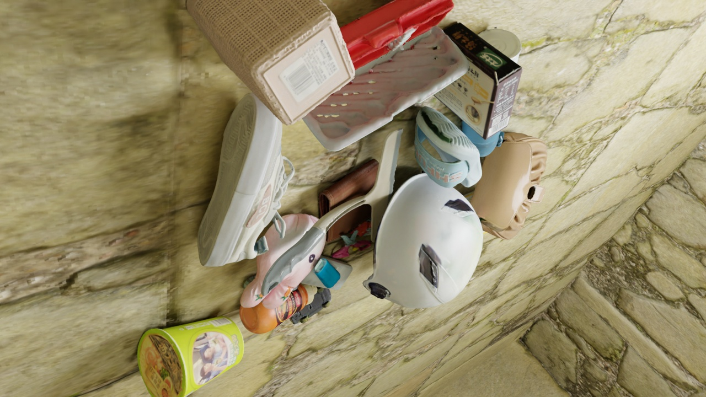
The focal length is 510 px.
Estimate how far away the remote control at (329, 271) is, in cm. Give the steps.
Opposite edges: (301, 282), (352, 267)
Real size parallel to the image plane ≈ 9.4 cm
Size in pixels = √((352 − 301)² + (282 − 267)²) = 53 px
Distance = focal length × real size / size in pixels = 510 × 9.4 / 53 = 90.5 cm
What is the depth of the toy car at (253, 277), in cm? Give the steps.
Opposite edges: (243, 280), (291, 295)
Real size parallel to the image plane ≈ 7.8 cm
Size in pixels = √((291 − 243)² + (295 − 280)²) = 50 px
Distance = focal length × real size / size in pixels = 510 × 7.8 / 50 = 79.6 cm
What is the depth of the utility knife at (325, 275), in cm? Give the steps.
Opposite edges: (317, 262), (336, 283)
Real size parallel to the image plane ≈ 4.5 cm
Size in pixels = √((336 − 317)² + (283 − 262)²) = 28 px
Distance = focal length × real size / size in pixels = 510 × 4.5 / 28 = 82.0 cm
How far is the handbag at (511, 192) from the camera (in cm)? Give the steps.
Opposite edges: (524, 134), (489, 233)
Real size parallel to the image plane ≈ 20.0 cm
Size in pixels = √((524 − 489)² + (233 − 134)²) = 105 px
Distance = focal length × real size / size in pixels = 510 × 20.0 / 105 = 97.1 cm
